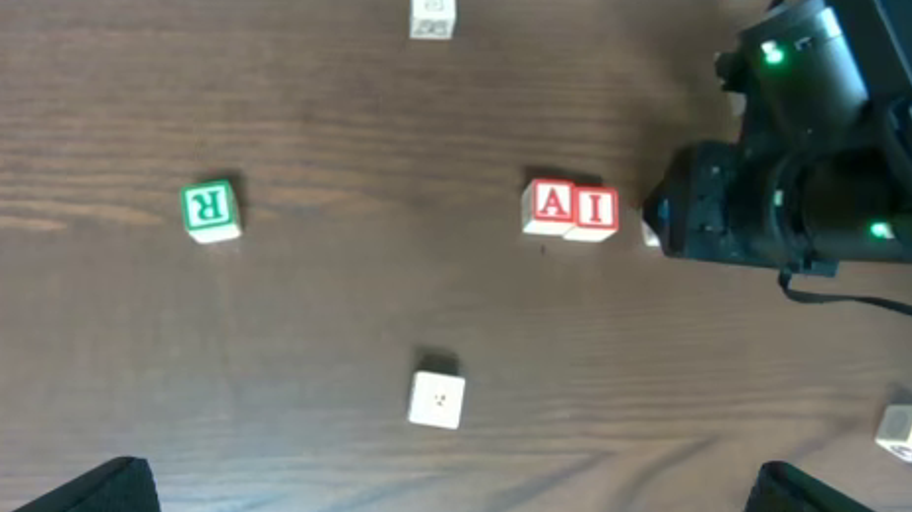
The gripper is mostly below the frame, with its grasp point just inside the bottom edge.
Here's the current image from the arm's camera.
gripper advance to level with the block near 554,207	13.2 inches
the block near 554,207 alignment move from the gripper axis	Right 2.9 inches, down 3.3 inches
